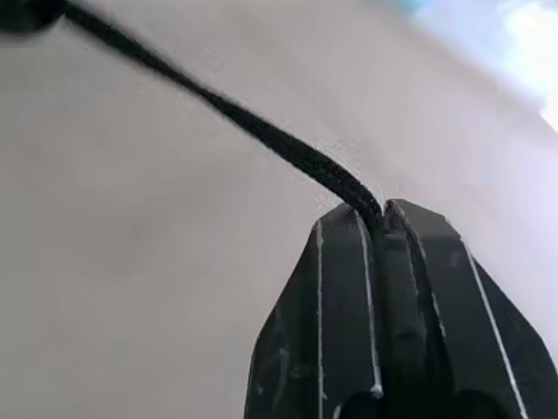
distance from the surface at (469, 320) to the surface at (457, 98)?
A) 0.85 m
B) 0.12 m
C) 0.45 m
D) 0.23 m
D
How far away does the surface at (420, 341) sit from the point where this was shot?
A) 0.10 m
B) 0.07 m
B
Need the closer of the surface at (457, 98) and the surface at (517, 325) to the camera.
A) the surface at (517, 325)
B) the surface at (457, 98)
A
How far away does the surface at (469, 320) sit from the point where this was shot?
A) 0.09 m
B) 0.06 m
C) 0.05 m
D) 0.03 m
B
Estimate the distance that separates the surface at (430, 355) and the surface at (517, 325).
0.01 m
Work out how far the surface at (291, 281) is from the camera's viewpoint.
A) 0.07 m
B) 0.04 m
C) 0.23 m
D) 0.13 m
A
